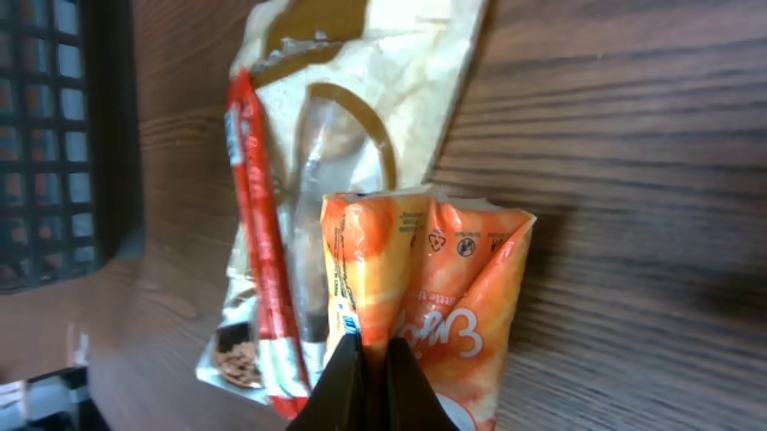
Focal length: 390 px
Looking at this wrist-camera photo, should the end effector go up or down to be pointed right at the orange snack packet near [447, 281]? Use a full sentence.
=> In the camera picture, the jaws need to travel toward the orange snack packet near [447, 281] by going up.
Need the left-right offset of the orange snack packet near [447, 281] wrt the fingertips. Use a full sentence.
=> To be in line with the orange snack packet near [447, 281], the fingertips should slide 1.7 cm to the right.
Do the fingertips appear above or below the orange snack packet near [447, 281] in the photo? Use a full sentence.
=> In the photo, the fingertips are below the orange snack packet near [447, 281].
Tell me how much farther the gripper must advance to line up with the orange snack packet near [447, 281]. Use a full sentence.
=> The approach-axis offset between the TCP and the orange snack packet near [447, 281] is 1.0 cm.
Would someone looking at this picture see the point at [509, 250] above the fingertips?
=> Yes.
